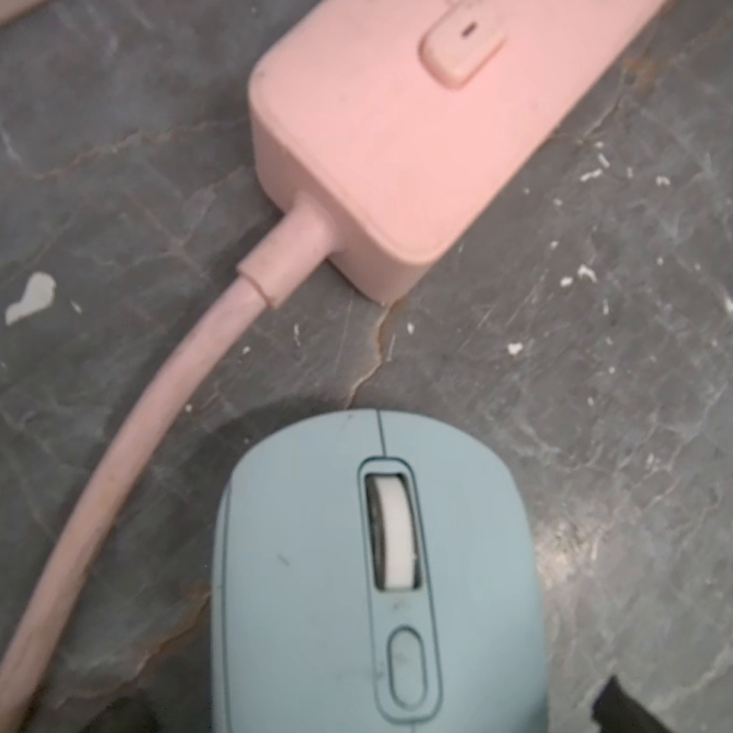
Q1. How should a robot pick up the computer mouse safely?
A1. Grip it gently by its two sides, keeping pressure off the scroll wheel and buttons.

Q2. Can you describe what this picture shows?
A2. A light blue computer mouse lies near a pink block-shaped device with a thick pink cable on a grey, veined surface.

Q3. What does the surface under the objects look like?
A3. It is a dark grey, marble-like surface with veins and scattered white specks.

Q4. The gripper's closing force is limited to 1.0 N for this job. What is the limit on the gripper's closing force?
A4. 1.0 N

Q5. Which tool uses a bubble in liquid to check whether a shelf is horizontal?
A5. A spirit level

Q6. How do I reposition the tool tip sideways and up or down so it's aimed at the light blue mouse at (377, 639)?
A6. 0.001m to the right, then 0.026m up

